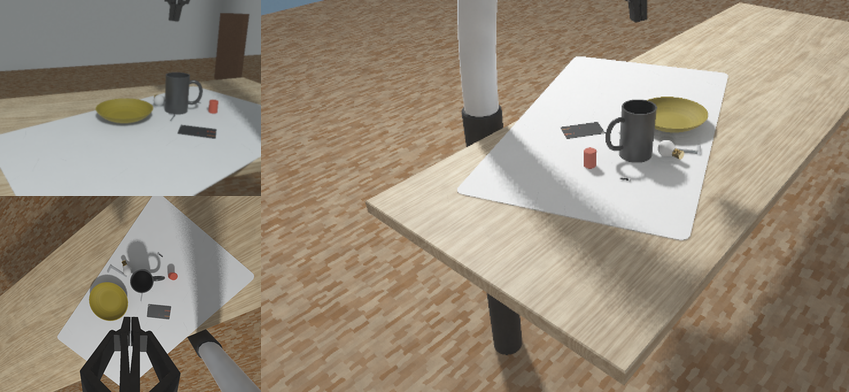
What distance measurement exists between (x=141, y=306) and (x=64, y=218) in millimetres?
1314

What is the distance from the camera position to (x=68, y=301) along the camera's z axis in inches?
18.63

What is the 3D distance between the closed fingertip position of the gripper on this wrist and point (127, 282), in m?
0.254

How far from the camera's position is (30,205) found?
46.33 inches

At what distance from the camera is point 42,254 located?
50.52 inches

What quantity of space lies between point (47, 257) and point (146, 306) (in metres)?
0.434

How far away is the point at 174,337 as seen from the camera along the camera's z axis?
0.444 m

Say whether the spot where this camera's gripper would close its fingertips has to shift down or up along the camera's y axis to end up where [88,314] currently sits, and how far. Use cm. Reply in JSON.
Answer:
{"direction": "down", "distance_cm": 3.7}

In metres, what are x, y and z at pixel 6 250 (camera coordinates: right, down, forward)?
(-1.487, -0.514, 1.336)

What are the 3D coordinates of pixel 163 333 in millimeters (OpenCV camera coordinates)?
(131, 159, 446)

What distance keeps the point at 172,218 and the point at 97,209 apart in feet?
3.469

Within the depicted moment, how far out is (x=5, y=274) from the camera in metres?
1.411

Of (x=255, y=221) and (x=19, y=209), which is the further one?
(x=19, y=209)

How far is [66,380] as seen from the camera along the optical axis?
0.583 m

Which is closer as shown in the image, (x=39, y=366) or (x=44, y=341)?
(x=44, y=341)

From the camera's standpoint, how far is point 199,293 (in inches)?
15.46

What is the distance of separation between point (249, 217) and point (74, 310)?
67.2cm

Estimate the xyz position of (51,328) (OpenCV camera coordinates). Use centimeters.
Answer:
(-36.4, 16.0, 51.9)

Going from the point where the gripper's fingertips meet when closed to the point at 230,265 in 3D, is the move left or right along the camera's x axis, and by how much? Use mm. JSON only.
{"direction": "right", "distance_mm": 323}

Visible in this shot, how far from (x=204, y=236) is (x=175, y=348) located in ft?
4.309

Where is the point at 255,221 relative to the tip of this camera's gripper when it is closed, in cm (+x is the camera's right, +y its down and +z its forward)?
(36.5, -26.0, 14.6)

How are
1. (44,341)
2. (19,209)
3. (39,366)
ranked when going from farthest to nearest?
(19,209) > (39,366) > (44,341)

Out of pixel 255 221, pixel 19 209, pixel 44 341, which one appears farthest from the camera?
pixel 19 209

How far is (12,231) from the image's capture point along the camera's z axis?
50.00 inches

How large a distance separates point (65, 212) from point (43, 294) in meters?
1.102

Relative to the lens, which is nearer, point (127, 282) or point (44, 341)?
point (127, 282)

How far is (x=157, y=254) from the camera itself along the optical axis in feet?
1.253
